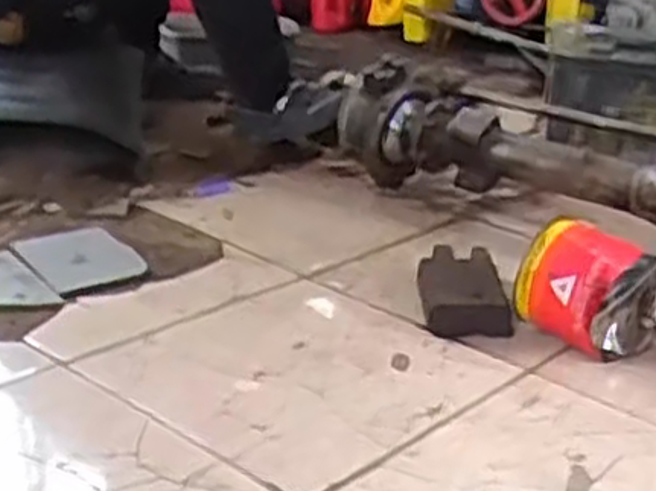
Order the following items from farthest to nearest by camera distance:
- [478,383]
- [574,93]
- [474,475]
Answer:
[574,93] > [478,383] > [474,475]

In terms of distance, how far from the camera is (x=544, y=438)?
3.913 feet

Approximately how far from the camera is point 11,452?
43.52 inches

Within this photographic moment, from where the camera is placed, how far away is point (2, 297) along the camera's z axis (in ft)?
4.77

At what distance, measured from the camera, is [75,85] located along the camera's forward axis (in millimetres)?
1948

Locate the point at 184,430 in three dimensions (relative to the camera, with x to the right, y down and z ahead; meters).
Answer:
(-0.156, 0.206, 1.203)

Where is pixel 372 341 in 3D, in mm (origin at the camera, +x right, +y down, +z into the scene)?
(59, 127, 1413)

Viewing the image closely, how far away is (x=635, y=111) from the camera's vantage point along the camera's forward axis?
217.0cm

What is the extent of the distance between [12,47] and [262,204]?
48.3 centimetres

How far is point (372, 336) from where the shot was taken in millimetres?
1432

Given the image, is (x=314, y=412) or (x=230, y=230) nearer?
(x=314, y=412)

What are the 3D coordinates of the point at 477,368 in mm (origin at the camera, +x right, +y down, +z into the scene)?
(190, 157, 1346)

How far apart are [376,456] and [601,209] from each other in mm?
711

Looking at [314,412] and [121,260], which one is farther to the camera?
[121,260]

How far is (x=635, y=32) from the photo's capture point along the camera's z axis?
7.567 ft

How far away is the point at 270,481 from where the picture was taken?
1.11 meters

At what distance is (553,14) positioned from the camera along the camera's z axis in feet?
8.30

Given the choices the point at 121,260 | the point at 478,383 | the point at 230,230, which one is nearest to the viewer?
the point at 478,383

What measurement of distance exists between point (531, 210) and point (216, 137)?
69.3cm

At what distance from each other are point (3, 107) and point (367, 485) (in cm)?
98.3

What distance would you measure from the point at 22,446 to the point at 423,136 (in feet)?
2.98

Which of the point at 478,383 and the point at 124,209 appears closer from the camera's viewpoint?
the point at 478,383

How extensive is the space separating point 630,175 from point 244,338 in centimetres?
61.7
